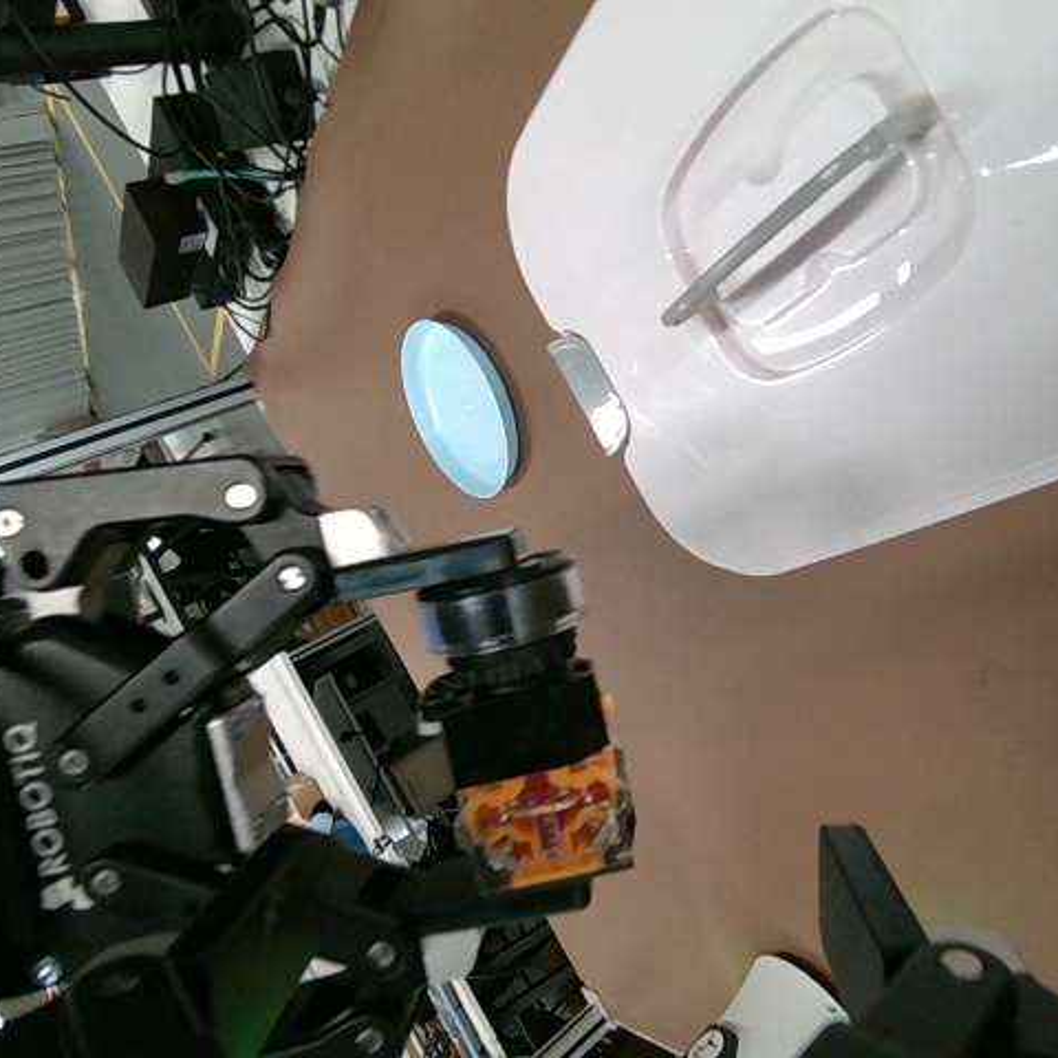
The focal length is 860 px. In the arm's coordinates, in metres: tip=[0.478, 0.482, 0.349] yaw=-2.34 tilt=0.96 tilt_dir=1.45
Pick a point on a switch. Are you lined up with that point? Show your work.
Switch: pixel (527, 739)
Going straight down, the gripper lands at: (1053, 476)
Error right in the image ≈ -0.024 m
Error up in the image ≈ 0.002 m
Image right, in the arm's axes = (cos(yaw), sin(yaw)) = (cos(-2.34), sin(-2.34)) = (-0.696, -0.718)
Image up, in the arm's axes = (-sin(yaw), cos(yaw)) = (0.718, -0.696)
Move = error right * image right + error up * image up = -0.024 * (-0.696, -0.718) + 0.002 * (0.718, -0.696) = (0.018, 0.016) m
New position = tip + move = (0.478, 0.482) + (0.018, 0.016) = (0.496, 0.498) m
Distance to move = sqrt(0.018^2 + 0.016^2) = 0.024 m
Lined up (within 0.02 m)? 0.024 >= 0.02, so no
